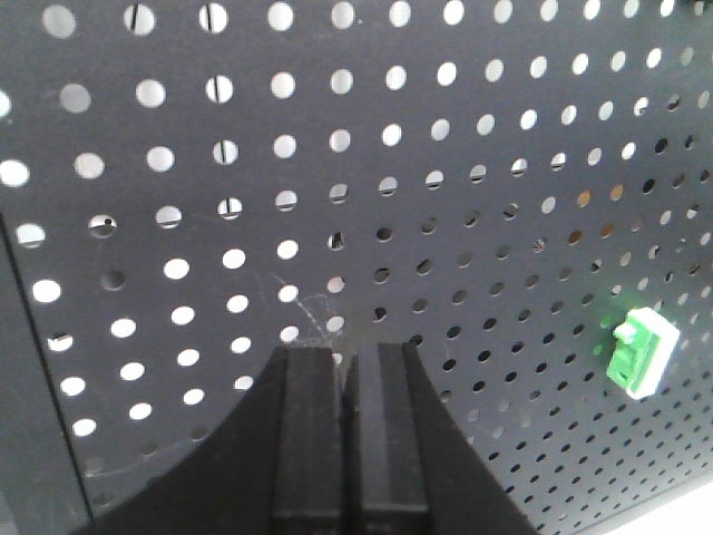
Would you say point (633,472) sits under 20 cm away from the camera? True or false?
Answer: False.
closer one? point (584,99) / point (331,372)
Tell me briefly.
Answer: Out of point (584,99) and point (331,372), closest to the camera is point (331,372).
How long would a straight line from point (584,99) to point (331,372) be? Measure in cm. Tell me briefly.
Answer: Measured in 3D, the distance from point (584,99) to point (331,372) is 14.2 cm.
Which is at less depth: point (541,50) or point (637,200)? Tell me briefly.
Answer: In the depth comparison of point (541,50) and point (637,200), the closer one is point (541,50).
